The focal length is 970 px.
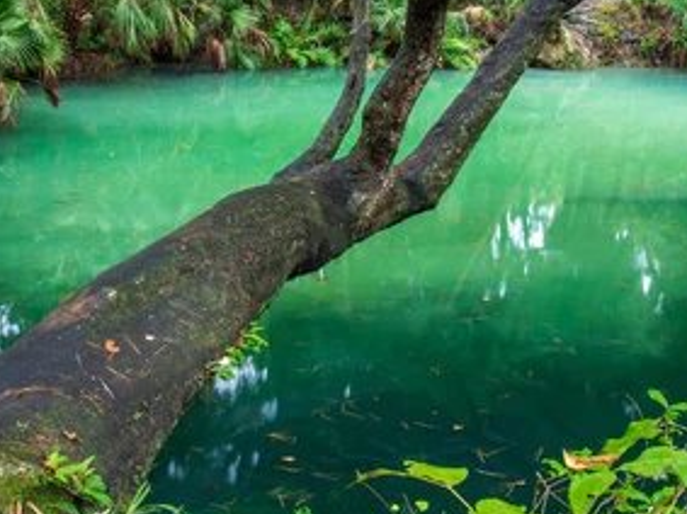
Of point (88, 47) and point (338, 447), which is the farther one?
point (88, 47)

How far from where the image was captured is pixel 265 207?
169 inches

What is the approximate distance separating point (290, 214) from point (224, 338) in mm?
894

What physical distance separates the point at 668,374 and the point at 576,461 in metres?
3.93

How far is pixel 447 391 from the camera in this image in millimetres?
5467

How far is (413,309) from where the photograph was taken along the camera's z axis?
6798 mm

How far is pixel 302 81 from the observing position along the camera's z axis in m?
18.1

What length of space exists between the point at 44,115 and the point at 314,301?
837 cm

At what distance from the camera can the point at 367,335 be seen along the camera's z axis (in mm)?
6285

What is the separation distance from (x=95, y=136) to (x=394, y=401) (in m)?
8.38

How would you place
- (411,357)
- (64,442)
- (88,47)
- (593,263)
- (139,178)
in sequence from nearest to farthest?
(64,442) < (411,357) < (593,263) < (139,178) < (88,47)

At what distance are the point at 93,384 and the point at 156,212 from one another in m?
6.33

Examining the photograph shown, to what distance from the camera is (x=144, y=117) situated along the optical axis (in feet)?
46.0

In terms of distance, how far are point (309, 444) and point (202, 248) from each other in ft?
4.66

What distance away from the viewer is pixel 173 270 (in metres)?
3.70

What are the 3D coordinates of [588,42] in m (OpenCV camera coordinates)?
(5.37, -4.72, 21.27)

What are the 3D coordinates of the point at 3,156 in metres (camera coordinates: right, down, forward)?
(-3.98, -1.18, 11.27)

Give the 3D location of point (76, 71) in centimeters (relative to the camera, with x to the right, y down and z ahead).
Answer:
(-482, -335, 1729)

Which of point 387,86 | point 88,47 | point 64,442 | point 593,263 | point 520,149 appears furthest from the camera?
point 88,47

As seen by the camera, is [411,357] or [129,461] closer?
[129,461]

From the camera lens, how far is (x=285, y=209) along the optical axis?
433 cm

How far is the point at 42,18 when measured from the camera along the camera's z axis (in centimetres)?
1395

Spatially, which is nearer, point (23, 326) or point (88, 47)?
point (23, 326)
